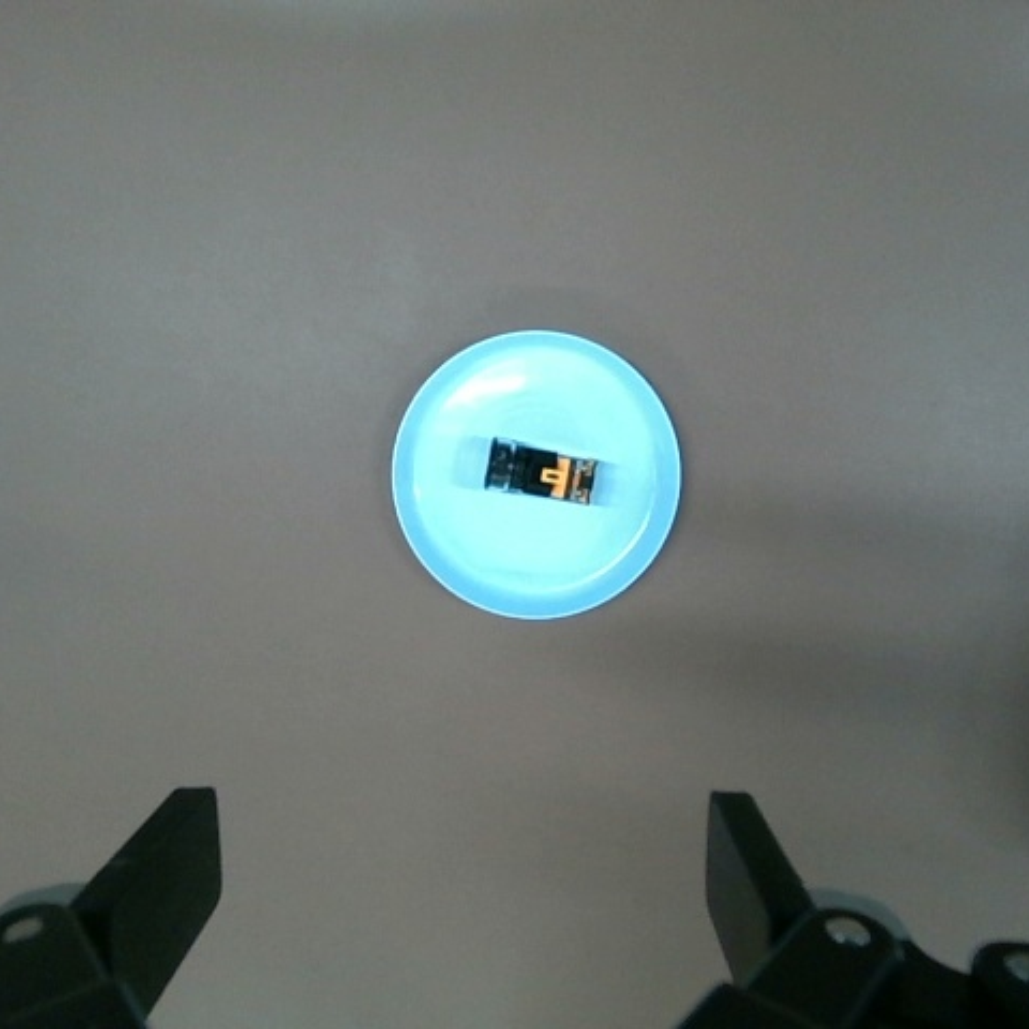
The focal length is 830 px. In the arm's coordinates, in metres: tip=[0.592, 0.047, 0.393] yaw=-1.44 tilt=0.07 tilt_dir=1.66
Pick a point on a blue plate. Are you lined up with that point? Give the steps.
Blue plate: pixel (519, 556)
Going straight down, the gripper lands at: (541, 566)
Offset right in the image ≈ -0.013 m
Offset up in the image ≈ 0.007 m
Image right, in the arm's axes = (cos(yaw), sin(yaw)) = (cos(-1.44), sin(-1.44)) = (0.130, -0.991)
Image up, in the arm's axes = (-sin(yaw), cos(yaw)) = (0.991, 0.130)
Move = offset right × image right + offset up × image up = -0.013 × (0.130, -0.991) + 0.007 × (0.991, 0.130) = (0.005, 0.014) m
Goal = tip + move = (0.592, 0.047) + (0.005, 0.014) = (0.597, 0.061) m
Length of the move = √(0.005² + 0.014²) = 0.015 m
Lined up (within 0.02 m)? 0.015 < 0.02, so yes
